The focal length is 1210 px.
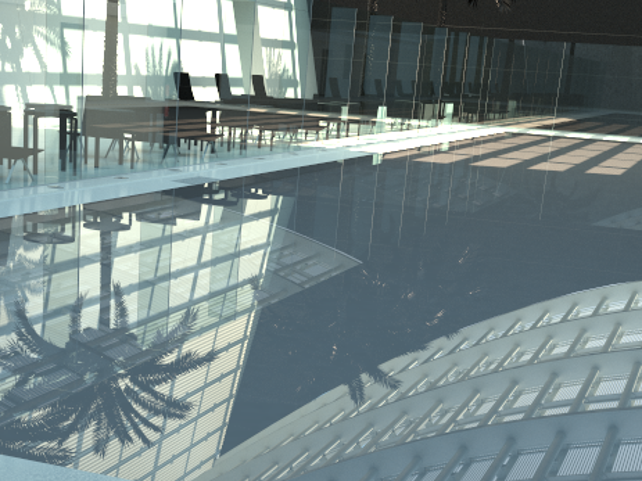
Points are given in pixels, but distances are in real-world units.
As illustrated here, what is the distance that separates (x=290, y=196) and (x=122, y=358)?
9172 mm

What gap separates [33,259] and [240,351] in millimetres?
3163

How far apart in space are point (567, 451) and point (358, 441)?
3.16 ft

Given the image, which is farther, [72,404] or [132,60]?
[132,60]

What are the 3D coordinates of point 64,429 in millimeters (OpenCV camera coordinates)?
(-1130, 818, 5231)

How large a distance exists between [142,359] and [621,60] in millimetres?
34636

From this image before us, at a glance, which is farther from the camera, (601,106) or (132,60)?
(601,106)

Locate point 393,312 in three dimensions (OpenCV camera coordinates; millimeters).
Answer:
(500, 504, 8509)

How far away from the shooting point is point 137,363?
6.50 metres

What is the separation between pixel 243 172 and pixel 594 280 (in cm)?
863

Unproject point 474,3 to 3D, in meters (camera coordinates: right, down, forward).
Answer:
(4.89, -7.43, 41.69)

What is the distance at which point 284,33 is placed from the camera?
2186 centimetres

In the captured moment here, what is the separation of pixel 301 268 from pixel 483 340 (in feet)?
8.61

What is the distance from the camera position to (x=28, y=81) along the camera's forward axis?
45.8 ft

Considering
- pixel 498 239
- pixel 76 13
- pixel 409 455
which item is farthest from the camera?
pixel 76 13

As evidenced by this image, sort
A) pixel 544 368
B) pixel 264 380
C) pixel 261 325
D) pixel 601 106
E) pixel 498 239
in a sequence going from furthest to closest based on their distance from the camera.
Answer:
pixel 601 106, pixel 498 239, pixel 261 325, pixel 544 368, pixel 264 380

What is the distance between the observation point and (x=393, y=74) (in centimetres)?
2908

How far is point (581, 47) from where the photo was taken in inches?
1557

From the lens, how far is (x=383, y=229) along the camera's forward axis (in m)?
13.0

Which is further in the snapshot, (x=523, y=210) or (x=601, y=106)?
(x=601, y=106)

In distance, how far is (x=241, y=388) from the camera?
6156 millimetres

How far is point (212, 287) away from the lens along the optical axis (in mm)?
8935

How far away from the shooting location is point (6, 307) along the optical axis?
25.3ft
